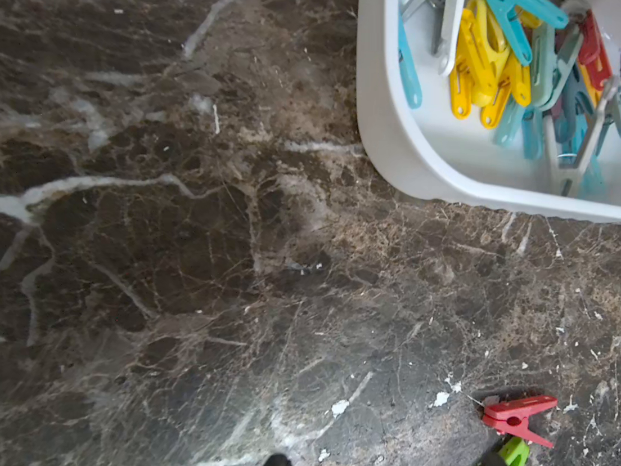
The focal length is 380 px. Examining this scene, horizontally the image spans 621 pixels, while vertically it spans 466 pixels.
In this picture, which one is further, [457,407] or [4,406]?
[457,407]

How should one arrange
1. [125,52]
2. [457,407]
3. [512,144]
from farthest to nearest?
[512,144] > [457,407] > [125,52]

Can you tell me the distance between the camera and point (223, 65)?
19.3 centimetres

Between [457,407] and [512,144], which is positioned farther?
[512,144]

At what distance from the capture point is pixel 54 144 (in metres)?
0.17

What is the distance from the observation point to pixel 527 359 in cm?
22.4

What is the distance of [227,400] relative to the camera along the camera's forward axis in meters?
0.18

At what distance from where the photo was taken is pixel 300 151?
0.651ft

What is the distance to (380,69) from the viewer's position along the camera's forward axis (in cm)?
15.1

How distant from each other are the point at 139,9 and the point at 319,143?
0.09m

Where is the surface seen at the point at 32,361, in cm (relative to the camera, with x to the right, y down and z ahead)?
(-10.4, 4.7, 16.5)

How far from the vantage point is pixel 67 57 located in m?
0.18

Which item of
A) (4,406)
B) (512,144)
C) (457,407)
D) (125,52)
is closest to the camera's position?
(4,406)

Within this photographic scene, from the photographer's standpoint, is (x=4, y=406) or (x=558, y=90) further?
(x=558, y=90)

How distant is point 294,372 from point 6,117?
150 millimetres

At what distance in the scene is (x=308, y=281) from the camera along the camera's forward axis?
0.19m

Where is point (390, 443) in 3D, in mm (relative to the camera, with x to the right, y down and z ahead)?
(44, 109, 196)

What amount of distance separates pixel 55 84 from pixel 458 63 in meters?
0.20

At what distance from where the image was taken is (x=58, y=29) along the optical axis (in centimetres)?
17.9

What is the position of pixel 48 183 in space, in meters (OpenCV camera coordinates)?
(-0.100, -0.017, 0.173)

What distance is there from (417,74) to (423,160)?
0.10 m

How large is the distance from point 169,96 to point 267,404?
13.9 centimetres

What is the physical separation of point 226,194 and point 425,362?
136 mm
